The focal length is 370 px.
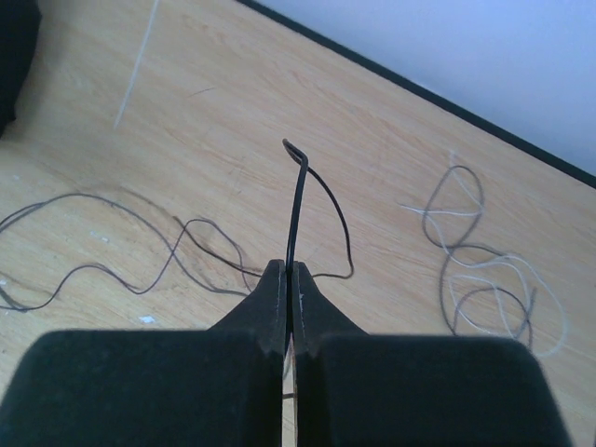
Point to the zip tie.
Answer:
[137,63]

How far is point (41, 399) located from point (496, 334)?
51.7cm

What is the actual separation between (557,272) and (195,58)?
584mm

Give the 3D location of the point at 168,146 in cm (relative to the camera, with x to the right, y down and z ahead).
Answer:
(-17.0, -10.2, 47.0)

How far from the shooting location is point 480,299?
465 mm

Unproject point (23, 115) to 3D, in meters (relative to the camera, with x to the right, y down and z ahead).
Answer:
(-0.346, -0.138, 0.453)

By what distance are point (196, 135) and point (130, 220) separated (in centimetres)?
13.7

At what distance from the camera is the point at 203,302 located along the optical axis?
41.8cm

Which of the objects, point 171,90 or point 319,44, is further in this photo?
point 319,44

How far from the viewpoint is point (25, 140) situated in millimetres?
444

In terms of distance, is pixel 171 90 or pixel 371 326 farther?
pixel 171 90

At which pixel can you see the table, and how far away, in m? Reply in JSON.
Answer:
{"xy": [391, 158], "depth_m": 0.511}

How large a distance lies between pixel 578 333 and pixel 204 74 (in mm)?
610

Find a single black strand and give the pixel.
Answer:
(297, 200)

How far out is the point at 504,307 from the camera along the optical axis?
0.466 metres

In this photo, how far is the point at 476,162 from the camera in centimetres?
52.9

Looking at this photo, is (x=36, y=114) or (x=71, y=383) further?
(x=36, y=114)

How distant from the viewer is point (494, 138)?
54.8cm

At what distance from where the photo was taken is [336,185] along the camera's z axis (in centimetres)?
48.7

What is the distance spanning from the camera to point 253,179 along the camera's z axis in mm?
473
